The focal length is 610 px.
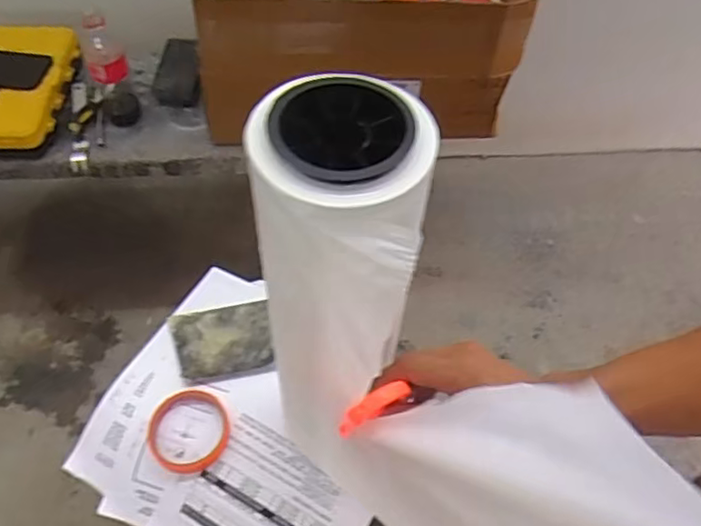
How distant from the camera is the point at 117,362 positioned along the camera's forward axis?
48.14 inches

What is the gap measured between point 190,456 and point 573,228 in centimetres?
107.5

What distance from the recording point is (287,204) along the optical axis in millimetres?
334

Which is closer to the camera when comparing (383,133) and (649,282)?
(383,133)

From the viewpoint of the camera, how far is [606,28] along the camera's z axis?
1250mm

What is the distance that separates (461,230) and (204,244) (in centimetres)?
58.5

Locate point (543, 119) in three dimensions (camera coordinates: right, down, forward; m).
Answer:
(0.458, -0.341, 1.413)

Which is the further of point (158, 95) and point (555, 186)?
point (555, 186)

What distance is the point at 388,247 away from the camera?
34.1cm

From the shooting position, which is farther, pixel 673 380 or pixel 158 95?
pixel 158 95

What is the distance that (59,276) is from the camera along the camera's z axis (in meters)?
1.307

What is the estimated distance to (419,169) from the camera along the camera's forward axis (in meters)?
0.334

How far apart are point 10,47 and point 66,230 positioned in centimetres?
42.4

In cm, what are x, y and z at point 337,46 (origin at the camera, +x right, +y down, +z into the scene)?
(-1.8, -29.2, 80.0)

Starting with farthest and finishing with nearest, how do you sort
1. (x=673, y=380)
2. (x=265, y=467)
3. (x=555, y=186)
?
(x=555, y=186) → (x=265, y=467) → (x=673, y=380)

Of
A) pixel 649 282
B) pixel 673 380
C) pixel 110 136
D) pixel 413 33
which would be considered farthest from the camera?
pixel 649 282

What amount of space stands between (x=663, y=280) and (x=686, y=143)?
460 mm

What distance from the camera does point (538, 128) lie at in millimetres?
1432

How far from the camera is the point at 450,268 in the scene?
4.408 ft

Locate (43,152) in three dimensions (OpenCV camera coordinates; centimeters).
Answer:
(-47.5, -17.2, 93.6)

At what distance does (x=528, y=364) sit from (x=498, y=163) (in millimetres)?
557

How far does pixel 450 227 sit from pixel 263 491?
86.4 centimetres

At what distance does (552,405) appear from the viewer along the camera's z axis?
42.3 centimetres
